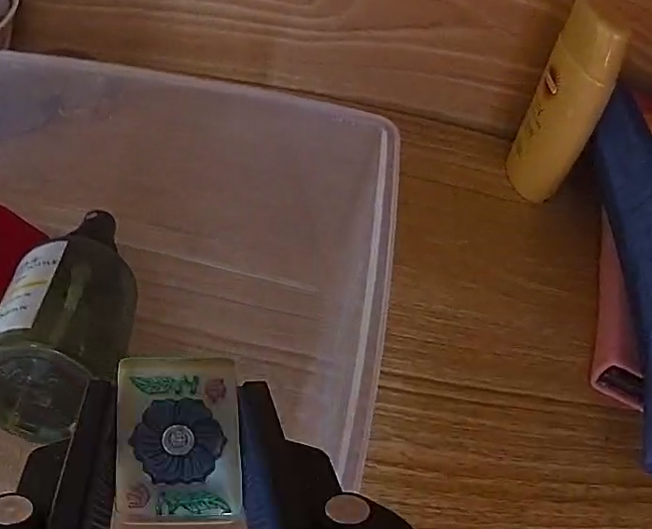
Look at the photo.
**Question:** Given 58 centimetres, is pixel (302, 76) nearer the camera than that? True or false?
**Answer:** true

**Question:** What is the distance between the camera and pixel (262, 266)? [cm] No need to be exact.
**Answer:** 22

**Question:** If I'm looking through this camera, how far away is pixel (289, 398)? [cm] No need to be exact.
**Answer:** 19

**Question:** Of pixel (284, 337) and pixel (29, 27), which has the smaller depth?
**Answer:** pixel (284, 337)

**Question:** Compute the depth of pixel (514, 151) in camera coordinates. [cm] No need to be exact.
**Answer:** 28

